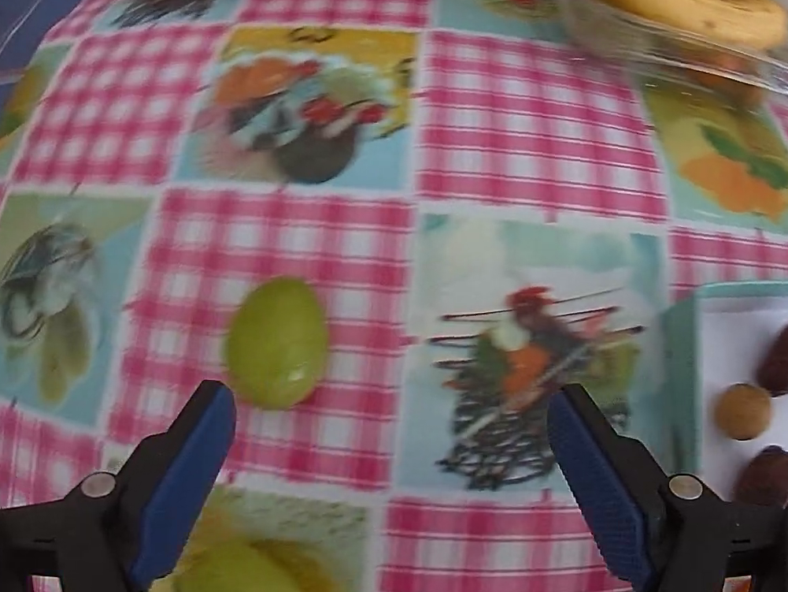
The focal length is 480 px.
If a laser pointer's dot moved from the green fruit at <275, 341> to the brown round fruit at <743, 409> on a screen displaying this picture, would it travel left or right?
=> right
If the dark wrinkled fruit at <778, 370> were nudged slightly to the left from the camera's view, would the dark wrinkled fruit at <778, 370> and the green fruit at <275, 341> end up closer together or further apart?
=> closer together
Which side of the brown round fruit at <743, 409> would you tap to send it away from the middle of the picture, right or left?
=> left
